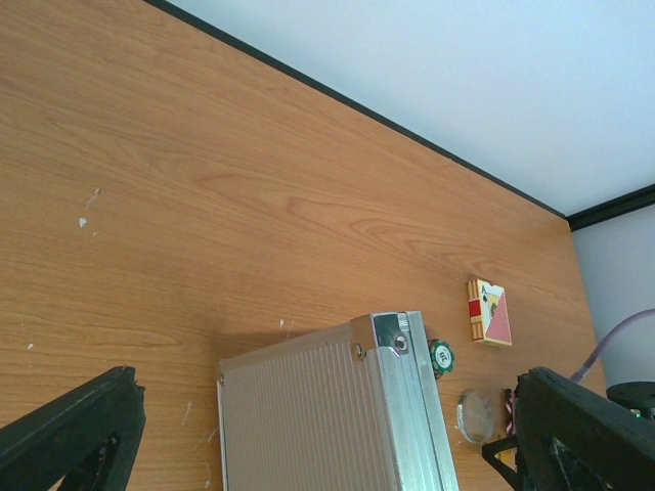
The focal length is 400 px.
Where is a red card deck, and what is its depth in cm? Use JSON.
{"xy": [489, 312], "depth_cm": 58.2}
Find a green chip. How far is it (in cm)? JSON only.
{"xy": [441, 356], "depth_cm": 48.4}
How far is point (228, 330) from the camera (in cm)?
38.4
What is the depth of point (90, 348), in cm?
31.7
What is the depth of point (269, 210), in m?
0.457
